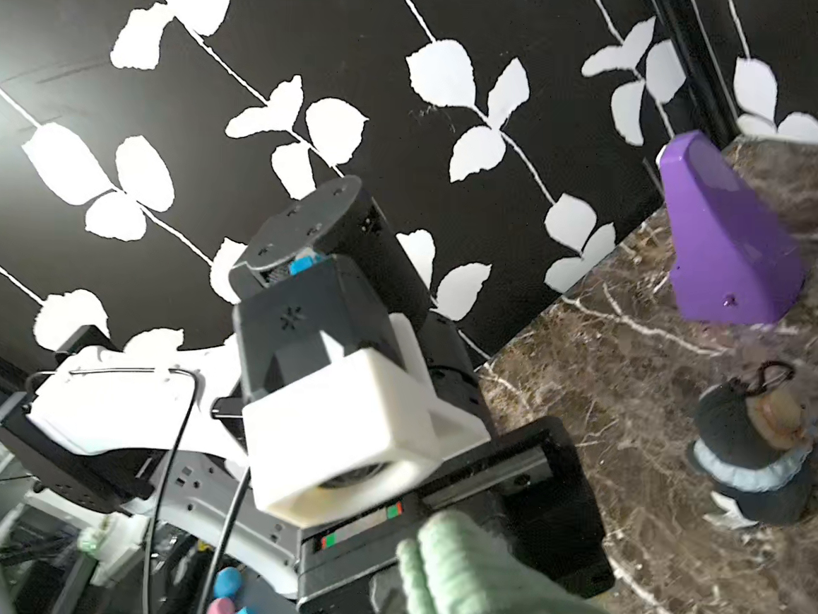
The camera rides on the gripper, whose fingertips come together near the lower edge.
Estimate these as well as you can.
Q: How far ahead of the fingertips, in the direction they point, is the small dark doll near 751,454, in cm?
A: 22.0 centimeters
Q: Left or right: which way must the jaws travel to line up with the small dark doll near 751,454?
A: right
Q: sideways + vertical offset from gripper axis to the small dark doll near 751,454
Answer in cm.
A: 23.7 centimeters right / 14.7 centimeters down
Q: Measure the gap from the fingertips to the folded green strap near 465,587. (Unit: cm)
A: 1.6 centimeters
